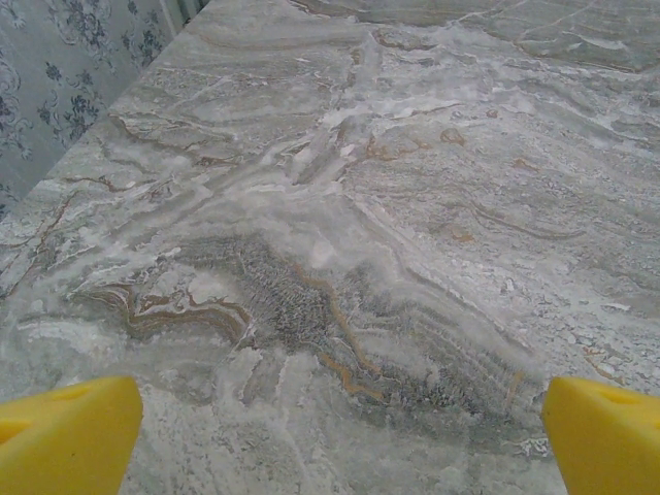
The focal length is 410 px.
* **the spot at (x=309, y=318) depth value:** 16.9 cm
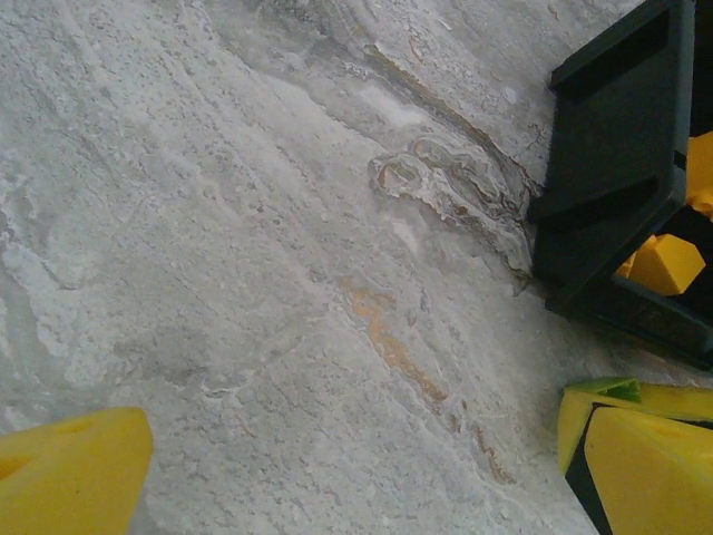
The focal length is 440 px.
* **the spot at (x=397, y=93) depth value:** 21.7 cm
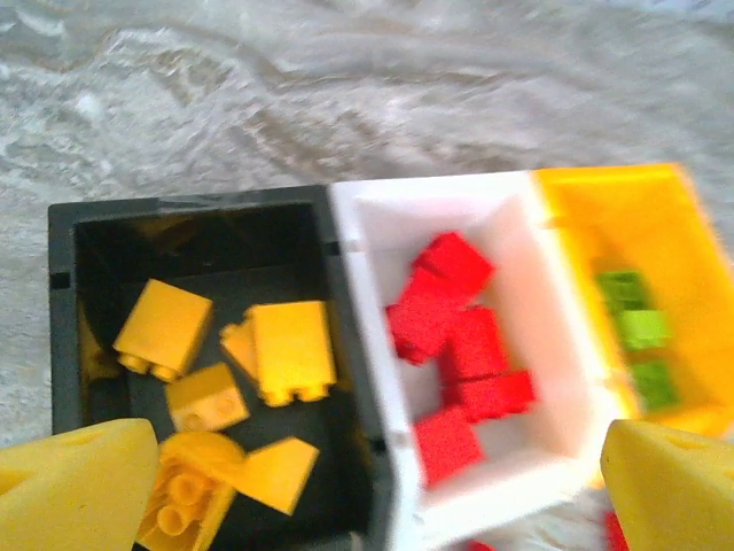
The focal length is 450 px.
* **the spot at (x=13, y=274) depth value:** 24.1 cm
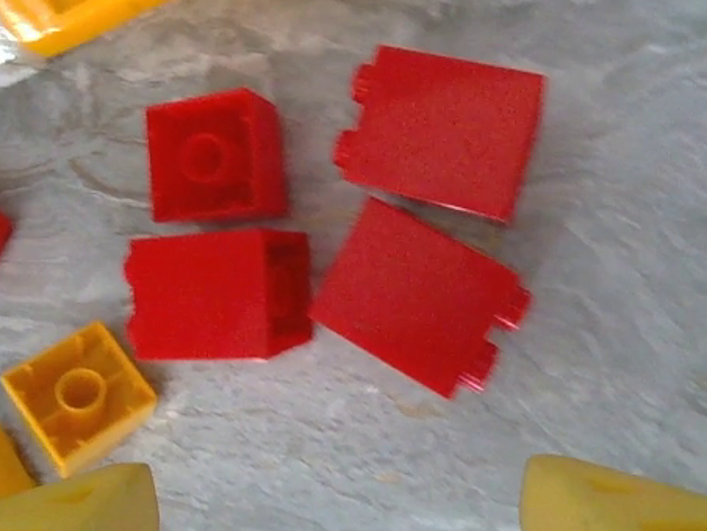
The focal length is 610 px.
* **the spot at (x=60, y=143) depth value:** 19.8 cm
